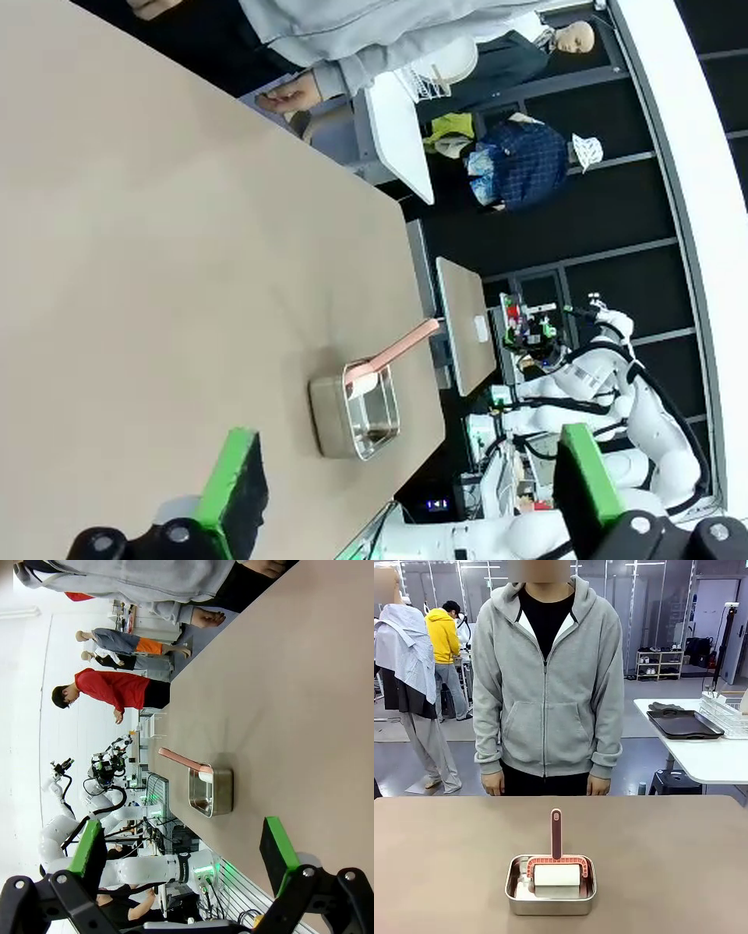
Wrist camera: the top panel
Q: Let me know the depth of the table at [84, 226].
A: Looking through the camera, the table at [84, 226] is about 0.37 metres away.
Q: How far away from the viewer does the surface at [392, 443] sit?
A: The distance from the camera to the surface at [392, 443] is 0.90 metres.
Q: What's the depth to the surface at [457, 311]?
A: In camera coordinates, the surface at [457, 311] has a depth of 2.24 metres.
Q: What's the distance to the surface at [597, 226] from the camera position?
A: From the viewpoint of this photo, the surface at [597, 226] is 3.90 metres away.
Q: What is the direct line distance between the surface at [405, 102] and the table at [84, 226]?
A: The table at [84, 226] lies at a distance from the surface at [405, 102] of about 1.49 metres.
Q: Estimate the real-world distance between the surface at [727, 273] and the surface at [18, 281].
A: The direct distance between the surface at [727, 273] and the surface at [18, 281] works out to 3.98 metres.
